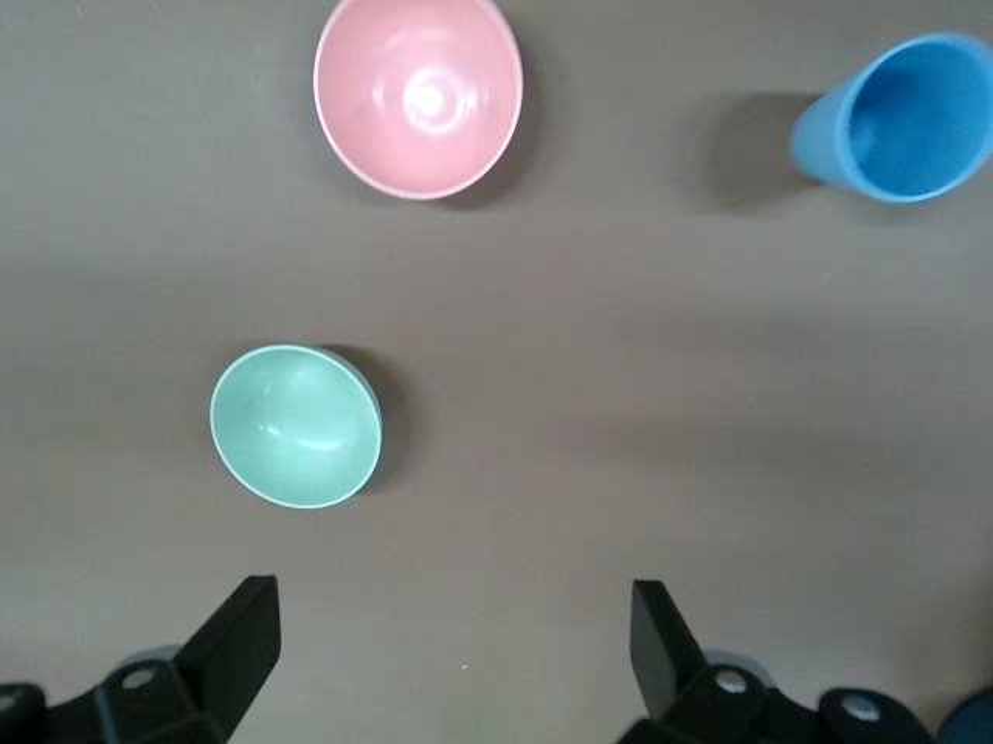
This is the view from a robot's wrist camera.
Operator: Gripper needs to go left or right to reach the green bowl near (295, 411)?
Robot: Left, that's it.
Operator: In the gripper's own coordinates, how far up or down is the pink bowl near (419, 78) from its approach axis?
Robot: Go 9 in up.
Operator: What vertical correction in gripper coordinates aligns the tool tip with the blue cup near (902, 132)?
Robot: The gripper should go 7 in up.
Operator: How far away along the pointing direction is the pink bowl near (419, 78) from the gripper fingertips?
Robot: The pink bowl near (419, 78): 11 in.
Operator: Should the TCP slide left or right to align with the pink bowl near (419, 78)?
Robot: Left, I think.
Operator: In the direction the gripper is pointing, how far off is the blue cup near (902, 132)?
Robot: That'd be 10 in.
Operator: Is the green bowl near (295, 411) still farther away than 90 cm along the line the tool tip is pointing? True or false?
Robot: false
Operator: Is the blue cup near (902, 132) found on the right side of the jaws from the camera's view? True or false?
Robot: true
